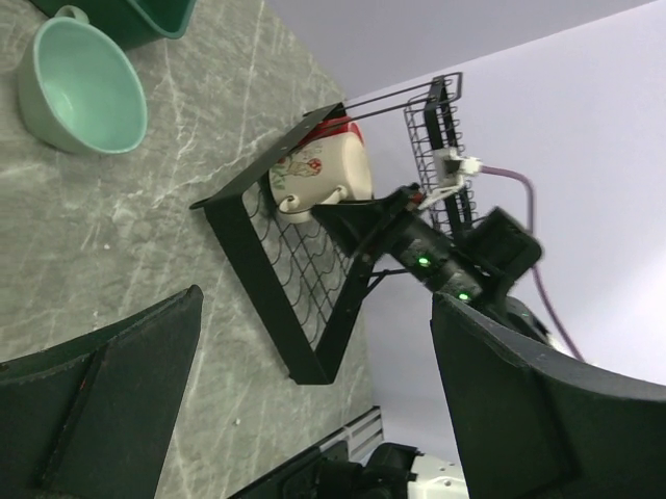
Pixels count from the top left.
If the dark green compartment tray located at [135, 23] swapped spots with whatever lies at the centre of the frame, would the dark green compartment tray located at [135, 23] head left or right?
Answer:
Right
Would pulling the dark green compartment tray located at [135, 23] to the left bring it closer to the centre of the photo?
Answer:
No
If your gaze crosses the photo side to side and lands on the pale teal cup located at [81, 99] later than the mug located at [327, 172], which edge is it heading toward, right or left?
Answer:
Left
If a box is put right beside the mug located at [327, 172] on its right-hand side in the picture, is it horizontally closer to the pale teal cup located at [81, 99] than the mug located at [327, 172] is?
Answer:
No
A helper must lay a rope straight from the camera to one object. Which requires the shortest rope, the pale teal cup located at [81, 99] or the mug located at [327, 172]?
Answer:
The pale teal cup
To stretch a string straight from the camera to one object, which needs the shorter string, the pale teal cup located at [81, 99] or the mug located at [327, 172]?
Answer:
The pale teal cup
